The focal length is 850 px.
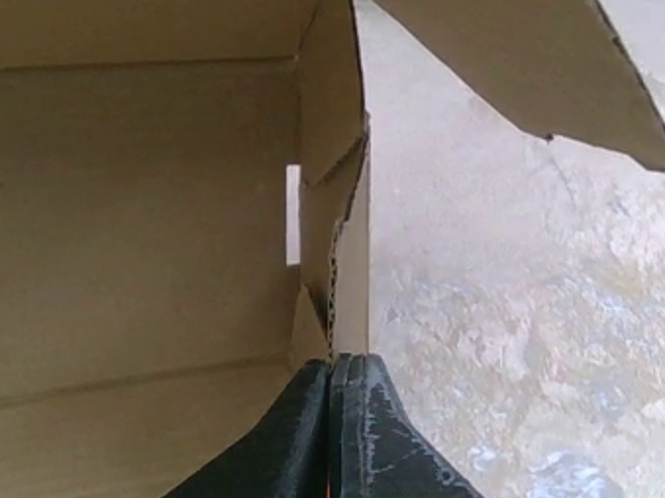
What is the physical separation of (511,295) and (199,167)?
12.8 centimetres

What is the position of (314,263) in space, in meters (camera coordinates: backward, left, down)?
(-0.213, 0.004, 0.004)

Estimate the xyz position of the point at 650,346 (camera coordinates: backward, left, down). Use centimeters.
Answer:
(-27.9, -10.7, 3.3)

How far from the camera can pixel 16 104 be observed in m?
0.197

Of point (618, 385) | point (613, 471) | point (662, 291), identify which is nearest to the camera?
point (613, 471)

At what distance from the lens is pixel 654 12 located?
1.509 ft

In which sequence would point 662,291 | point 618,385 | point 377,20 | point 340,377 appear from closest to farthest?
point 340,377 → point 618,385 → point 662,291 → point 377,20

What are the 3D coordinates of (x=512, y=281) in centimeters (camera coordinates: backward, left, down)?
(-29.5, -6.4, 1.1)

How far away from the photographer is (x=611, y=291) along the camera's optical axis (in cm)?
29.6

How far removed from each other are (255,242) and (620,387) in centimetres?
12.8

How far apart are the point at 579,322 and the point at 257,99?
0.140 m

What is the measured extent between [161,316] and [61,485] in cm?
4.6

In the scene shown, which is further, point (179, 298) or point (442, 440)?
point (442, 440)

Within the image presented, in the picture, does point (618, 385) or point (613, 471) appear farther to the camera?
point (618, 385)

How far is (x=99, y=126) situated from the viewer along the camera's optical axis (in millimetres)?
203

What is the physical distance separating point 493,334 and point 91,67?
0.150 m

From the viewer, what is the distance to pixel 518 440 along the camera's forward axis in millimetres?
247

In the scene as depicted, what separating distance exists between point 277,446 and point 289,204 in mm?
120

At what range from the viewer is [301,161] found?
0.216 meters

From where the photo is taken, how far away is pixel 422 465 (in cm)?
9.9

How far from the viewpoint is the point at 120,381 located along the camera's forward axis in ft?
0.715

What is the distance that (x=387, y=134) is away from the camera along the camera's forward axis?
13.79 inches

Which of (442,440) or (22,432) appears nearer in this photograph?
(22,432)
